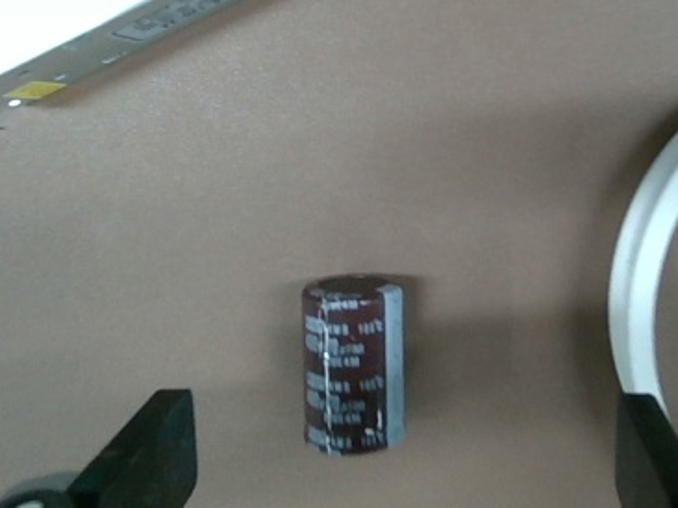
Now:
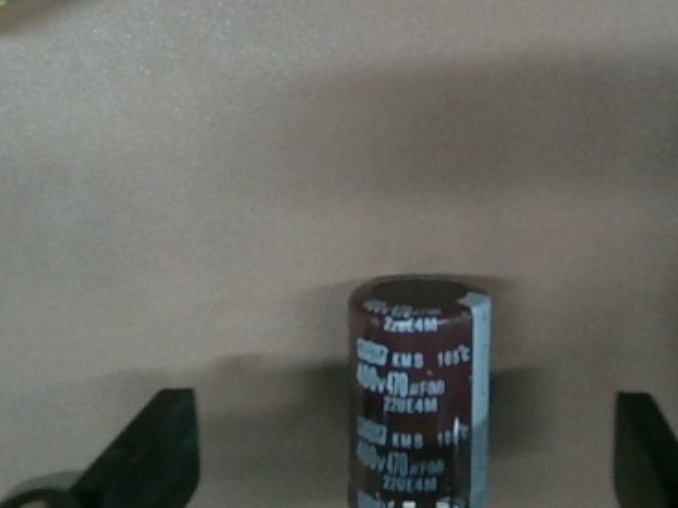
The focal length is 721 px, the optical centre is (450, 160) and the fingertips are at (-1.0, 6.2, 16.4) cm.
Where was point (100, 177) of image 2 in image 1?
[131, 205]
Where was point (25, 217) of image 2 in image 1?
[78, 235]
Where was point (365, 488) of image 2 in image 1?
[313, 423]
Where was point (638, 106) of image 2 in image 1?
[517, 147]
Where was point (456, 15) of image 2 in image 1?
[381, 85]
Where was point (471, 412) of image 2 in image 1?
[385, 367]
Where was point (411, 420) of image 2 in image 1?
[341, 372]
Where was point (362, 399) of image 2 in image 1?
[309, 359]
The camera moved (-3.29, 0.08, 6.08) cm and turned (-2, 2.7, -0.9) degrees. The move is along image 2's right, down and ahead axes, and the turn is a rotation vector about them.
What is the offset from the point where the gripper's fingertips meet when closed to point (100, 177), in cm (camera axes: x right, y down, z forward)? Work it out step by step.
Same point in image 1: (131, 205)
Lens distortion: small
Corrected for the turn = (131, 205) rotated by (2, -2.7, 0.9) degrees = (89, 175)
Parallax in x = 89 - 100 = -11 px
Pixels from centre = 89 - 450 = -361 px
Depth = (focal length * move right - pixels from centre * move ahead) / parallax = (721 * (-3.29) - (-361) * 6.08) / (-11) = (-2372.09 - (-2194.88)) / (-11) = -177.21 / (-11) = 16.1 cm
Right of the camera = (x - centre x) * depth / focal length = (100 - 450) * 16.1 / 721 = -7.8 cm
Down from the camera = (y - centre y) * depth / focal length = (177 - 160) * 16.1 / 721 = 0.4 cm
Offset = (right, down, depth) - fingertips = (-7.8, 0.4, 16.1) - (-1.0, 6.2, 16.4) = (-6.8, -5.8, -0.3) cm
Is that point where the fingertips would close? no
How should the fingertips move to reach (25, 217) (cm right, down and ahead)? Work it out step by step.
Same point in image 1: (78, 235)
Lens distortion: small, but the shift is too small to rely on once the turn is undone
Depth: about 16.0 cm
Right of the camera: about -9.6 cm
Down from the camera: about 1.3 cm
Offset = (right, down, depth) - fingertips = (-9.6, 1.3, 16.0) - (-1.0, 6.2, 16.4) = (-8.6, -4.9, -0.4) cm
Is that point where the fingertips would close? no
